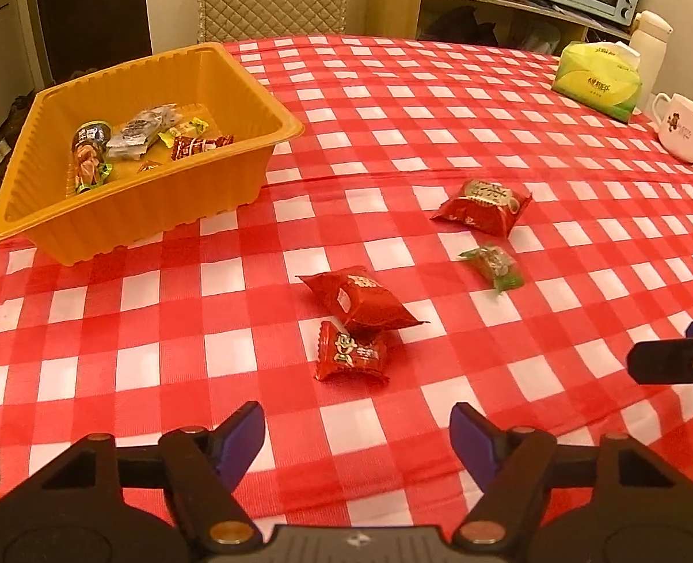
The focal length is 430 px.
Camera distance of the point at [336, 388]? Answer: 22.4 centimetres
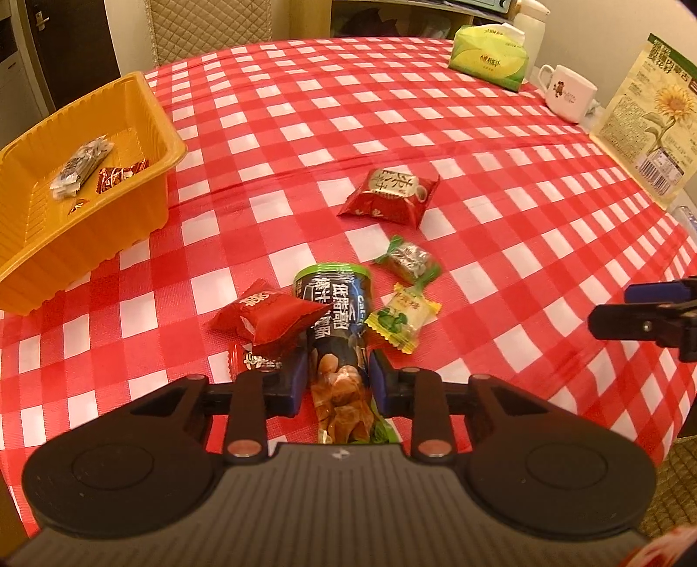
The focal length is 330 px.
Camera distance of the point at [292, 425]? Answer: 15.8 centimetres
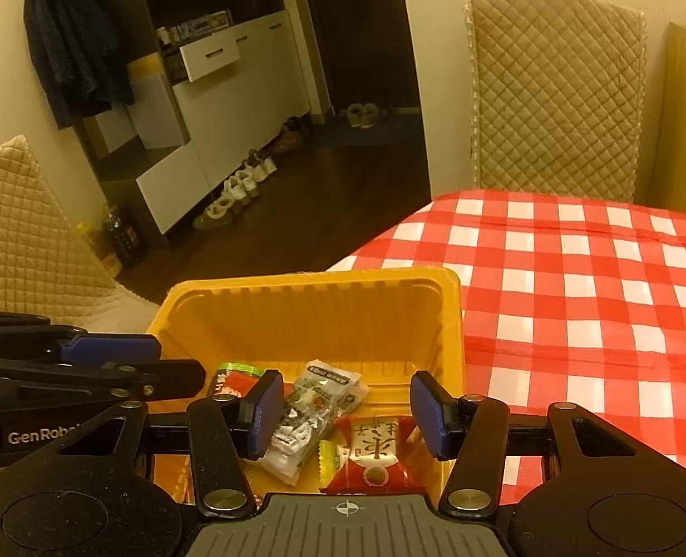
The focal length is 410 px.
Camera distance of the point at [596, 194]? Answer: 89.7 centimetres
